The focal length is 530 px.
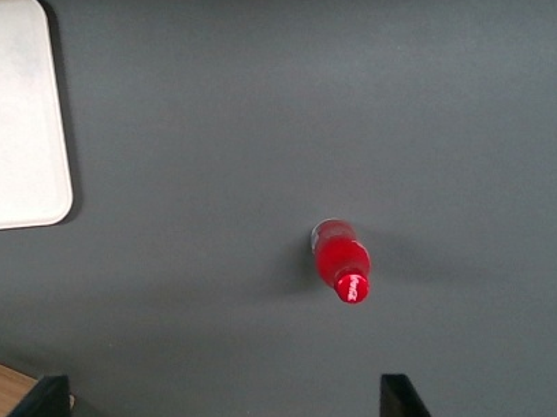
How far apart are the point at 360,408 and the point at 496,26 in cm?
48.6

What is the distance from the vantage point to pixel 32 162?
0.621 metres

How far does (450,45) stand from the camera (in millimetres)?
608

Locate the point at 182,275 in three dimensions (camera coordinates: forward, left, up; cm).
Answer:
(64.4, 11.8, -8.2)

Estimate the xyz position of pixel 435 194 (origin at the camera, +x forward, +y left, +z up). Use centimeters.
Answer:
(63.4, -18.6, 1.6)

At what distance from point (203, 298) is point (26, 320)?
227 millimetres

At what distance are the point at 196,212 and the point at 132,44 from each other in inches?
8.29

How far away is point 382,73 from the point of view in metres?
0.612

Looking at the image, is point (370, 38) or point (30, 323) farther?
point (30, 323)

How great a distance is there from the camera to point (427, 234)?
64.1 centimetres

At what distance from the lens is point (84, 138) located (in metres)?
0.617

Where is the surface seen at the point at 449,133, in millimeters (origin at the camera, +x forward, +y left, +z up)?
(623, -199, 88)

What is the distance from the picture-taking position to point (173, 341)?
2.154ft

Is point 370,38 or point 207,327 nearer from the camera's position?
point 370,38

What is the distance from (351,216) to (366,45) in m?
0.199

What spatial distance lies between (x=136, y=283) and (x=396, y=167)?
34.5cm

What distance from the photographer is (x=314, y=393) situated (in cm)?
66.9

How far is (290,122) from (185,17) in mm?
171

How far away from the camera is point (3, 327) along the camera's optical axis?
0.651 metres

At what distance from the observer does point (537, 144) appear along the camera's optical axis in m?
0.626
